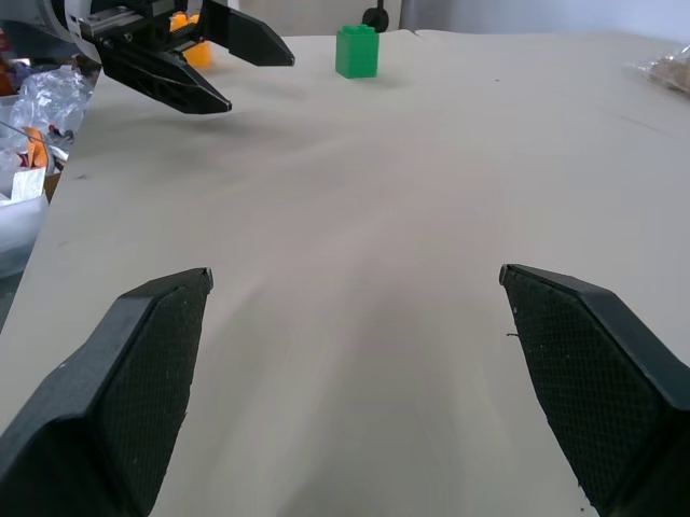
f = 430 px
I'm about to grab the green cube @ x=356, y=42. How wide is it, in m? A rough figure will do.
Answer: ~0.04 meters
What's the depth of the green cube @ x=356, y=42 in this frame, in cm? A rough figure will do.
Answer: ~38 centimeters
